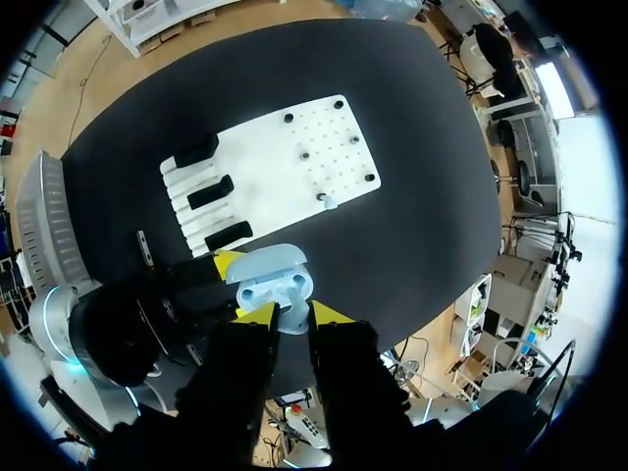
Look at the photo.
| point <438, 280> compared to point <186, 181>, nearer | point <186, 181> |
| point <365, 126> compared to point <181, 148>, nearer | point <181, 148> |
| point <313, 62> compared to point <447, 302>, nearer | point <313, 62> |
